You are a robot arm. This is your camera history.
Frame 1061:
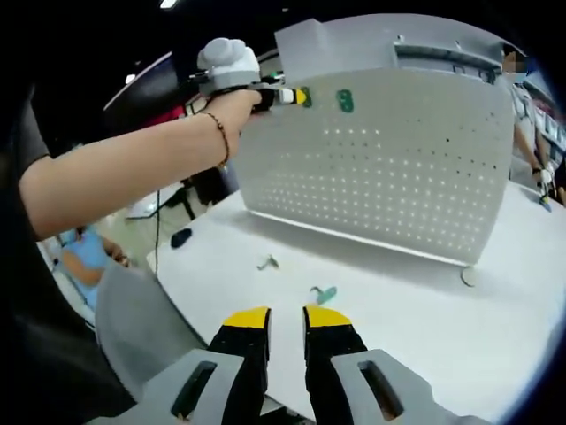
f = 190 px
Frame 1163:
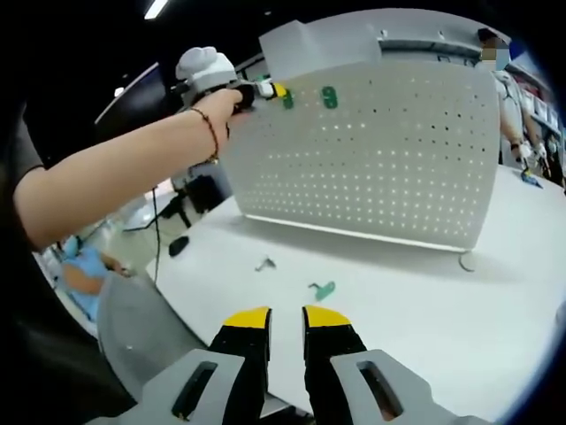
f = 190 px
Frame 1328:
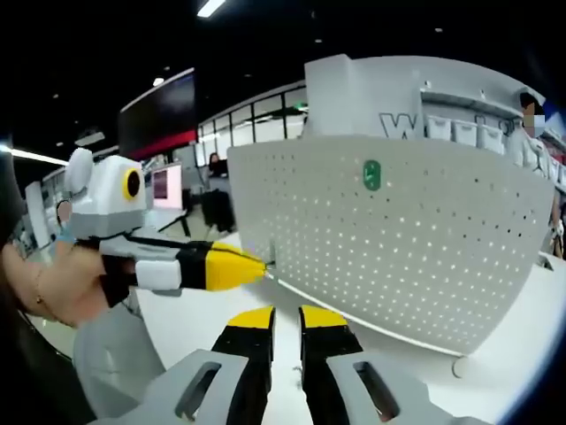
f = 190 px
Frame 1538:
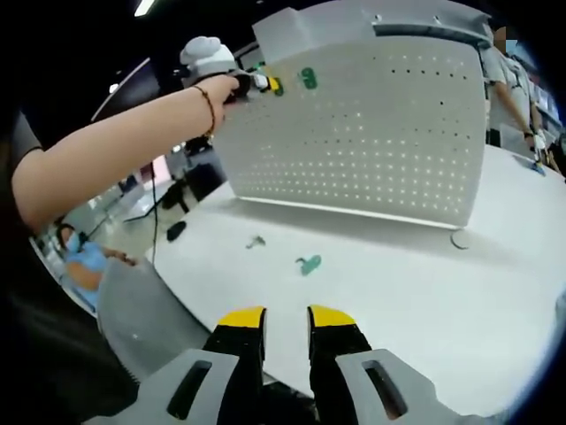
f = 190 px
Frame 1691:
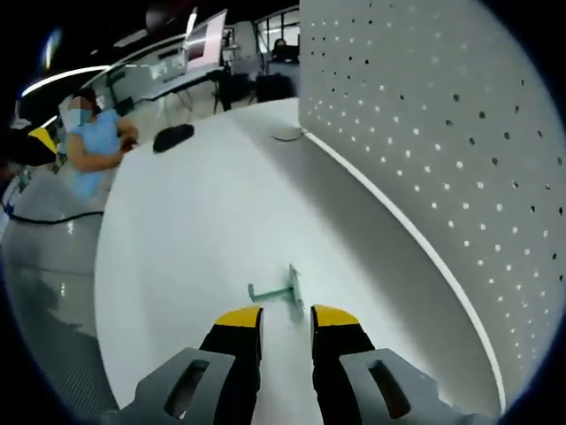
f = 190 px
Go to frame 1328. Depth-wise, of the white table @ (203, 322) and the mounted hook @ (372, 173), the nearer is the mounted hook.
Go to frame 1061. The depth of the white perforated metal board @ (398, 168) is 29 cm.
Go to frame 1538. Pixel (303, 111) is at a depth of 33 cm.
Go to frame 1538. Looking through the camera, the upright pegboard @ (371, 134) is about 29 cm away.
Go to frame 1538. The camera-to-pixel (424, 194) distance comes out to 30 cm.
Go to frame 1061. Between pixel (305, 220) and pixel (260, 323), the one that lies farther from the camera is pixel (305, 220).
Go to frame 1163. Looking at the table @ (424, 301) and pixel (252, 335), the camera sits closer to pixel (252, 335).
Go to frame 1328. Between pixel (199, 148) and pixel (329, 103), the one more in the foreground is pixel (329, 103).
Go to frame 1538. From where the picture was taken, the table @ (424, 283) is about 24 cm away.
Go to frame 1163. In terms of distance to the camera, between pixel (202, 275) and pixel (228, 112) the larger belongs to pixel (202, 275).
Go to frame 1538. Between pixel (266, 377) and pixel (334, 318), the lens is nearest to pixel (334, 318).
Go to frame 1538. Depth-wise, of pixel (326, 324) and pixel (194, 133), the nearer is pixel (326, 324).
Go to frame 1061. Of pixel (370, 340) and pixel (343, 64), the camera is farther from pixel (343, 64).
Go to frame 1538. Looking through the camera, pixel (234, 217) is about 58 cm away.
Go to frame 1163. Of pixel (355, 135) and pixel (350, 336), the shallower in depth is pixel (350, 336).
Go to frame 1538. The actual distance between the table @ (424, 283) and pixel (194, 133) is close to 40 cm.
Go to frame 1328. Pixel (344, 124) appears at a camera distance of 235 cm.
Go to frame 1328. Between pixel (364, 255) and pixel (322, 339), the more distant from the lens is pixel (364, 255).
